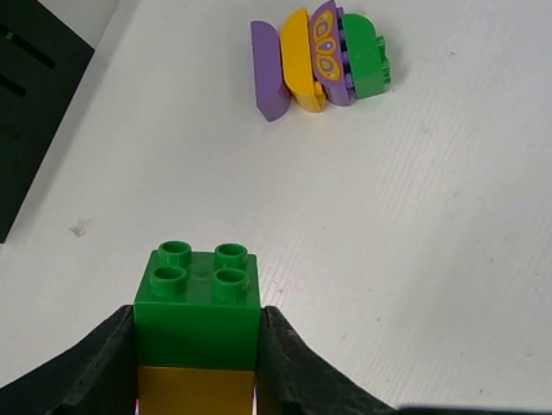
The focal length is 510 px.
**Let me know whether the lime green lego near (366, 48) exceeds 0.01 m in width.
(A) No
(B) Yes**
B

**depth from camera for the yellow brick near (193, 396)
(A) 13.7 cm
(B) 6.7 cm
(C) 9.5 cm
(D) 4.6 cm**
A

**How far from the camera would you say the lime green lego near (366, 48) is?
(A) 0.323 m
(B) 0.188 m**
A

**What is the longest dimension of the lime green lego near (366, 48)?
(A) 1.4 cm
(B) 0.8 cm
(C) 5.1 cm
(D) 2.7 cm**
C

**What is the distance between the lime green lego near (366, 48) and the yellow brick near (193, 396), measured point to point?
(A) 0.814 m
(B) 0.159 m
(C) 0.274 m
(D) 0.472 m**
C

